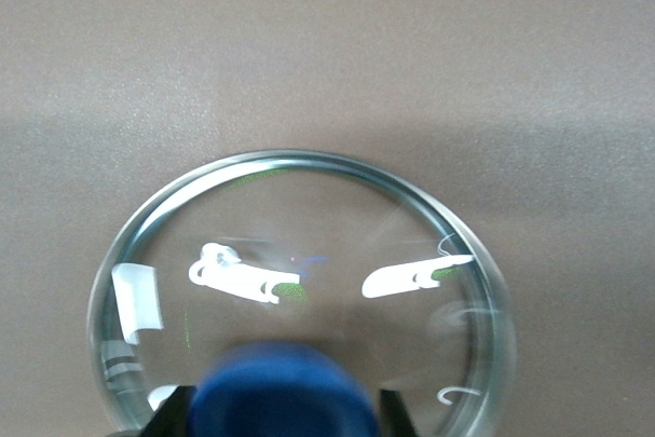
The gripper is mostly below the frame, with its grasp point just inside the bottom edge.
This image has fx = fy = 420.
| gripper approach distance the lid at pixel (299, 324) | 0.6 inches |
